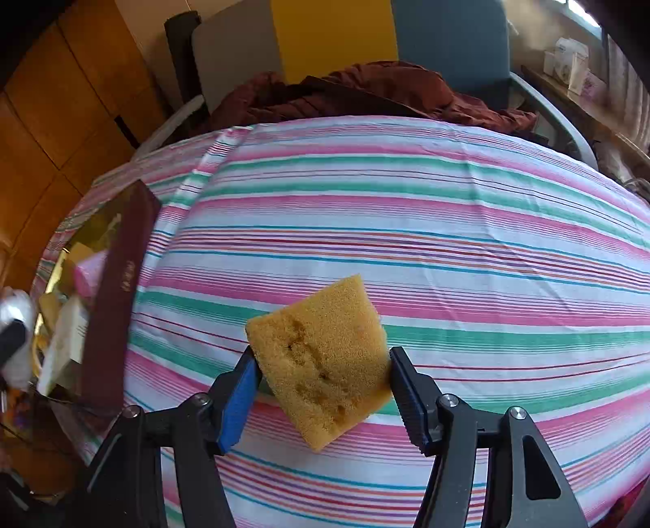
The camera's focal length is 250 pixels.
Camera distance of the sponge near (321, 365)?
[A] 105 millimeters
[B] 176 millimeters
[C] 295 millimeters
A
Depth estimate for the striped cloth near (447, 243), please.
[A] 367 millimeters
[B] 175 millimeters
B
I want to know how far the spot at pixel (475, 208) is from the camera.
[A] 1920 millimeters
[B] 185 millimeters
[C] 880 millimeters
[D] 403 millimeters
B
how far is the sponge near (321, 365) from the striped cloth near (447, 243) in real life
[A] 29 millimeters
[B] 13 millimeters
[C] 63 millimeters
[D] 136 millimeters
D
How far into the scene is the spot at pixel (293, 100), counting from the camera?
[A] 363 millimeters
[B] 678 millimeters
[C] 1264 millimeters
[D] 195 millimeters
A
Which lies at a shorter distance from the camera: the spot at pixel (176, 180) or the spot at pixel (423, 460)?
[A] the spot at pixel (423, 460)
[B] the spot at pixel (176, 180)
A
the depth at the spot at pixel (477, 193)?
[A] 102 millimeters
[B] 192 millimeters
B
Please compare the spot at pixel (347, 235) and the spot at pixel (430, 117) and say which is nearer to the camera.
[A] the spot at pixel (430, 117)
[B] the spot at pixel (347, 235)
B
